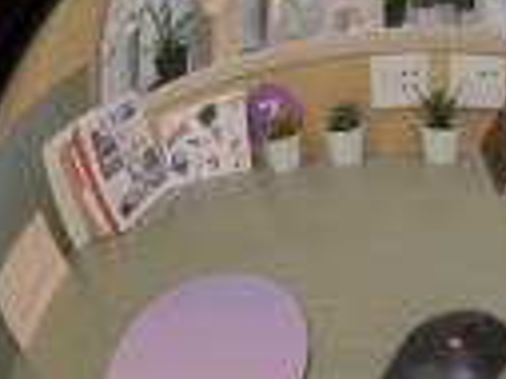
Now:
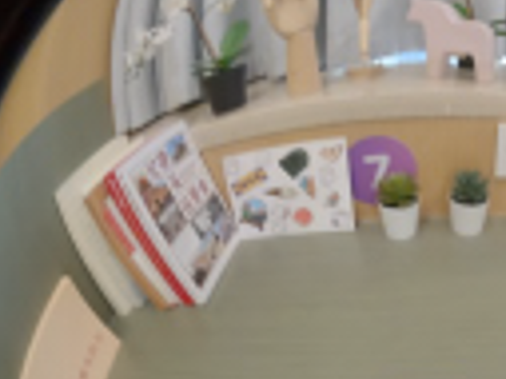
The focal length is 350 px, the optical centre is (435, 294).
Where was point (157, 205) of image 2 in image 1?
[103, 151]
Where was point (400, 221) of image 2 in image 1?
[281, 152]
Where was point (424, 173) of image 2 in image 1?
[308, 112]
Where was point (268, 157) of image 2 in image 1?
[190, 113]
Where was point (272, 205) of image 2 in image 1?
[192, 153]
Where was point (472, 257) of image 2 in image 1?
[337, 179]
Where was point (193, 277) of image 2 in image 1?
[120, 209]
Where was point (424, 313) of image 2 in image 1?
[267, 221]
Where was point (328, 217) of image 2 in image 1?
[232, 159]
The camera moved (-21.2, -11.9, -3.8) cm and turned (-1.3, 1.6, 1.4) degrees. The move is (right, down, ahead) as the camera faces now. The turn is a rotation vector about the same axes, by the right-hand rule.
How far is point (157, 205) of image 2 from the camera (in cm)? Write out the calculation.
Match in image 1: (103, 151)
Lens distortion: too large to triangulate
Depth ~ 34.4 cm
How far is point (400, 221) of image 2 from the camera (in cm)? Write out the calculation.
Match in image 1: (281, 152)
Lens distortion: too large to triangulate
Depth ~ 50.6 cm
